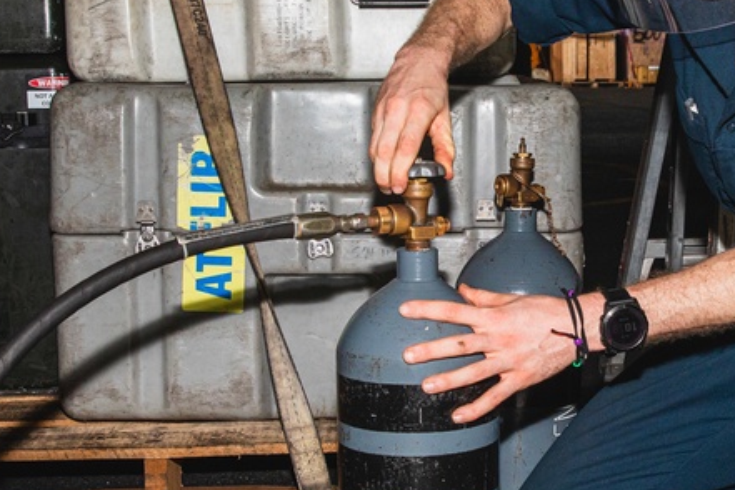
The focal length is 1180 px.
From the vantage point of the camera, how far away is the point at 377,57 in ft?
8.94

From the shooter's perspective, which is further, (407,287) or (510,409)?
(510,409)

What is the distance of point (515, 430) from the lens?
2.30 metres

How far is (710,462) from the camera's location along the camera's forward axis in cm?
207

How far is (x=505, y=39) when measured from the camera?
264cm

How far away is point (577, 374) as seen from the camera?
7.93 feet

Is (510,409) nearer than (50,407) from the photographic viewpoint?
Yes

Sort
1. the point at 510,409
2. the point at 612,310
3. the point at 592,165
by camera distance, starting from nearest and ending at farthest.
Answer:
the point at 612,310, the point at 510,409, the point at 592,165

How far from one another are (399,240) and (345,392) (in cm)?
73

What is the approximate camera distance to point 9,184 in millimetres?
2923

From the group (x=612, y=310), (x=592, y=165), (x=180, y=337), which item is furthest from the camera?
(x=592, y=165)

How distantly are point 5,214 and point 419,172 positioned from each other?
142cm

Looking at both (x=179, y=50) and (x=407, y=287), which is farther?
(x=179, y=50)

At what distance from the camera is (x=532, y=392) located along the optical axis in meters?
2.35

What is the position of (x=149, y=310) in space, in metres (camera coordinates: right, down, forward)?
(-0.48, 0.14, 2.70)

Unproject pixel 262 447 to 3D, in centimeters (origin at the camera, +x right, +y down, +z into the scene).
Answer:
(-22, 43, 256)

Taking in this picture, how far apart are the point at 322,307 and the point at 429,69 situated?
0.82 meters

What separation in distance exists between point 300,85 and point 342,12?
211 millimetres

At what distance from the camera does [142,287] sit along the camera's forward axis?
106 inches

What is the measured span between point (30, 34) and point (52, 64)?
8 centimetres

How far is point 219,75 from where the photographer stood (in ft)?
8.56

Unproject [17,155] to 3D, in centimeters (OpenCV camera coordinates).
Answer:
(-82, -21, 291)

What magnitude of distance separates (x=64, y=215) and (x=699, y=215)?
385 cm
